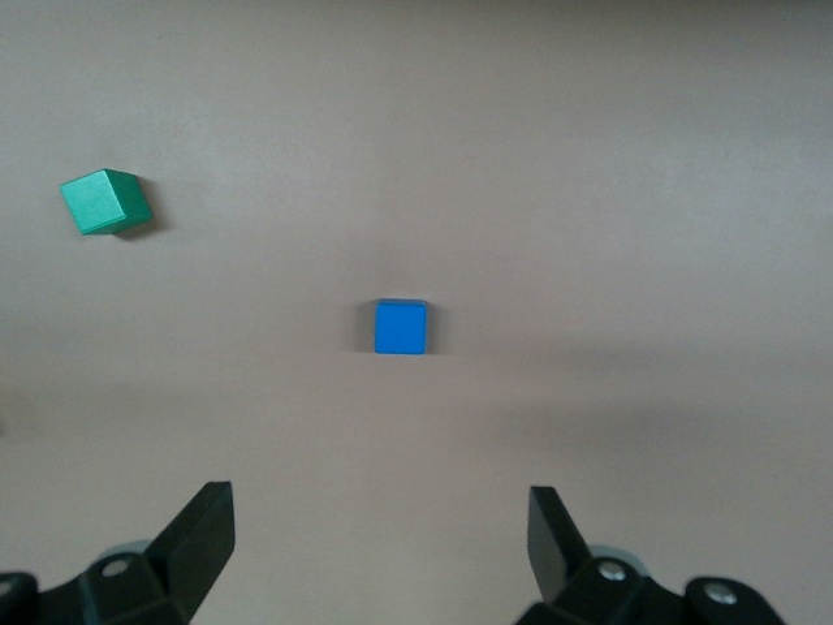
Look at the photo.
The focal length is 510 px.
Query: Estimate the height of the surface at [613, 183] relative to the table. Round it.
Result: 0 centimetres
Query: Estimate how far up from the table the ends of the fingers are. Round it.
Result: 38 centimetres
